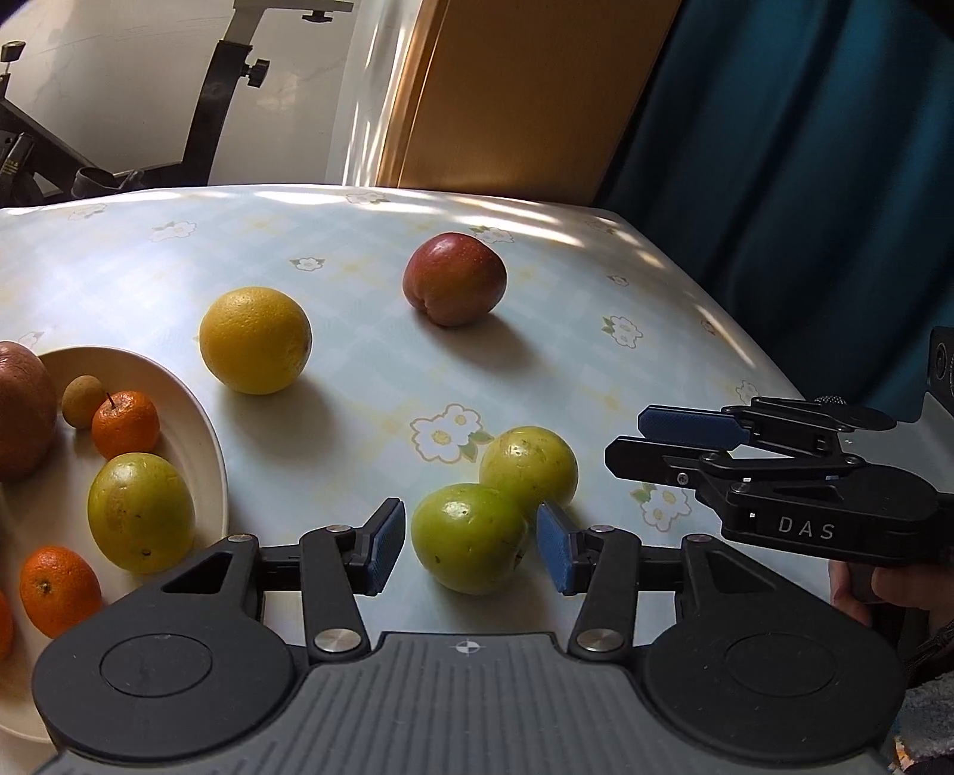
To narrow the gap between the green round fruit at (468, 531) and the yellow-green fruit at (141, 512) by nudging only the yellow-green fruit at (141, 512), which side of the yellow-green fruit at (141, 512) do you touch, right or left, in the camera's view?

Left.

Which piece, right or left, would the yellow-green fruit at (141, 512) land in if the picture were sliced top to bottom at a point between the yellow-green fruit at (141, 512) and the red apple?

Left.

Someone ordered these by distance from the lens, farthest first: the green round fruit at (468, 531), then the red apple. Is that wrong or correct?

Wrong.

Using screen coordinates where y increases downward, is the dy needed to move a cursor from the yellow-green fruit at (141, 512) to the red apple negative or positive?

Negative.

